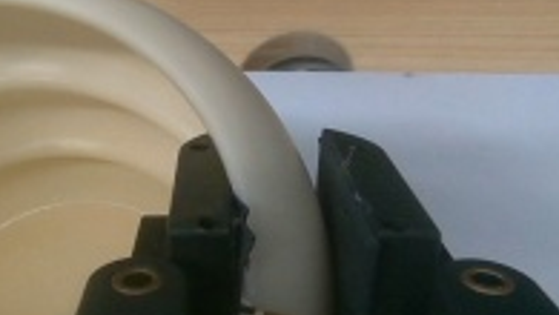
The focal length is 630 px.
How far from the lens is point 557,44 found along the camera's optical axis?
0.257 m

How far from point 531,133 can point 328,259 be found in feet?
0.498

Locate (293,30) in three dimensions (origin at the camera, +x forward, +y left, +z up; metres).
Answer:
(0.285, -0.006, 0.058)

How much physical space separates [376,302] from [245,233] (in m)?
0.019

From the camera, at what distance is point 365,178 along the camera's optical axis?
86 mm

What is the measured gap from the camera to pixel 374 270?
0.074 m

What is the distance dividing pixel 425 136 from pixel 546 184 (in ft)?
0.133

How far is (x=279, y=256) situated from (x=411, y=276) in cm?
1.7

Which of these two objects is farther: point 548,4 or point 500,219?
point 548,4

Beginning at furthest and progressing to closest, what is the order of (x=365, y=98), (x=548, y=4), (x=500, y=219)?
1. (x=548, y=4)
2. (x=365, y=98)
3. (x=500, y=219)

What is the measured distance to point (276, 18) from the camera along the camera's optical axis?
29.0 centimetres

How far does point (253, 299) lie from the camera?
8.0 cm

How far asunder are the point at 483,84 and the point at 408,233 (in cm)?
16.9

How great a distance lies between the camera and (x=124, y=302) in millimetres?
64

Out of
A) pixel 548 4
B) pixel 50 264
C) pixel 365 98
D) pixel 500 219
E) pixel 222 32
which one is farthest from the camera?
pixel 222 32

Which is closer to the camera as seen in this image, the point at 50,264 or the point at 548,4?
the point at 50,264

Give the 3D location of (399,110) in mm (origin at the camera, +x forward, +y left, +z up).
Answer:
(229, -42, 17)

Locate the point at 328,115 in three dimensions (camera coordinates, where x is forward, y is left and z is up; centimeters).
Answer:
(23.3, -1.7, 1.5)

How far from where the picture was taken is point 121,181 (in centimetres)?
15.9

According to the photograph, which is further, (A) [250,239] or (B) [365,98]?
(B) [365,98]

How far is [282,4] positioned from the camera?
0.295 m

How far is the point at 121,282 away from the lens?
0.068m

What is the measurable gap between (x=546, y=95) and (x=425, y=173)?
5.0 cm
